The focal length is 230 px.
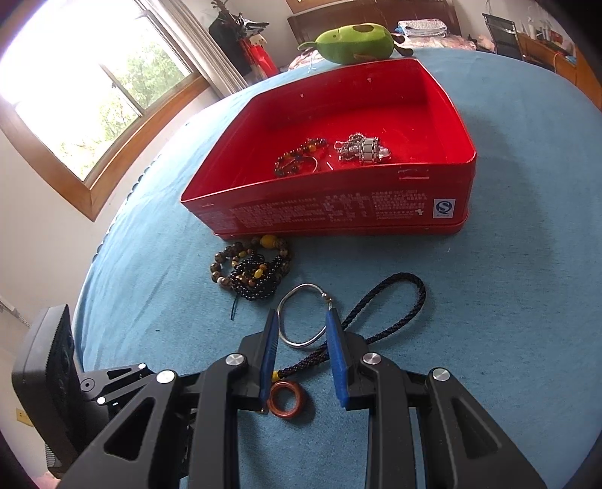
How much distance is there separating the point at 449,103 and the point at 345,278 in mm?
165

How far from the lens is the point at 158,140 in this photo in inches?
48.93

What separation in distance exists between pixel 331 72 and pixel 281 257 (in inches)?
10.27

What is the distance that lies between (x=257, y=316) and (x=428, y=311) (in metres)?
0.131

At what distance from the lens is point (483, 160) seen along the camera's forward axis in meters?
0.158

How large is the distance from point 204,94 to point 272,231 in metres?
2.016

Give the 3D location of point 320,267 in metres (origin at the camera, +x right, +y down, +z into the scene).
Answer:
(0.016, 0.009, 0.182)

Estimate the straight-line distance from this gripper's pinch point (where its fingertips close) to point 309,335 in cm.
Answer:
3.6

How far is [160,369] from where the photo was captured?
0.200 metres

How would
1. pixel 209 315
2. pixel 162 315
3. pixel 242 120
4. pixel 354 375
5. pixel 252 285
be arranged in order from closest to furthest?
pixel 354 375
pixel 252 285
pixel 209 315
pixel 162 315
pixel 242 120

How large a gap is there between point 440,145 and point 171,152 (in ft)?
2.282

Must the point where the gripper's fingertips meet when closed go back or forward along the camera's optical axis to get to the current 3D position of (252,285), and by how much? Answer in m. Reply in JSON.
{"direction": "forward", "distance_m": 0.051}

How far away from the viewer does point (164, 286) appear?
258 millimetres

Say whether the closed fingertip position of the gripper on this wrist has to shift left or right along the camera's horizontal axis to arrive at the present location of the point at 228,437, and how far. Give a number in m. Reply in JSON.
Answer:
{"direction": "left", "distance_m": 0.019}

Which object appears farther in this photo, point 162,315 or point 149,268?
point 149,268

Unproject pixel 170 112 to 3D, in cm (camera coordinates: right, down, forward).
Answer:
(-96.7, -107.2, 126.8)

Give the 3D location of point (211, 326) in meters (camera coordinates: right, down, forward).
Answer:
(-0.083, 0.066, 0.199)

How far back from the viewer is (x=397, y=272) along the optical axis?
0.148 meters

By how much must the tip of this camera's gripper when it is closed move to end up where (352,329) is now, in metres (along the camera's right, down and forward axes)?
(0.034, 0.013, 0.020)

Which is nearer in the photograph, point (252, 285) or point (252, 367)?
point (252, 367)

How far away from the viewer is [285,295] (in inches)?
7.15

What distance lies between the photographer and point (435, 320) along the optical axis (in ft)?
0.417

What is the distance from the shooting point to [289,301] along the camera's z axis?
0.586ft

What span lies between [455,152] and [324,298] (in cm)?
16.1

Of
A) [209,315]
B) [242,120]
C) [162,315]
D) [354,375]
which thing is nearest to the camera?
[354,375]

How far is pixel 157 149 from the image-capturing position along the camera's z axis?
124.3 cm

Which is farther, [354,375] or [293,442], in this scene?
[293,442]
